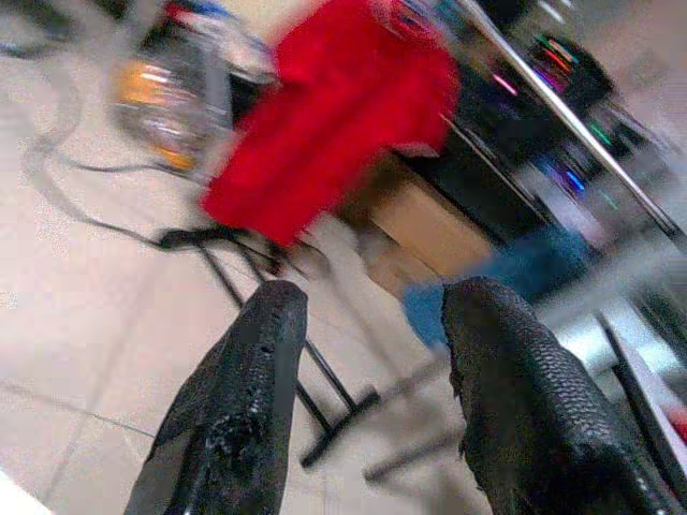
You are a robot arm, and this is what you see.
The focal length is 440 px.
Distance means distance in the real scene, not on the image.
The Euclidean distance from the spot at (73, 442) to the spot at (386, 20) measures 97.2 centimetres.
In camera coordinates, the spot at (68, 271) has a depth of 88.8 centimetres.
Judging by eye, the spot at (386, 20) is 88.1 centimetres from the camera.
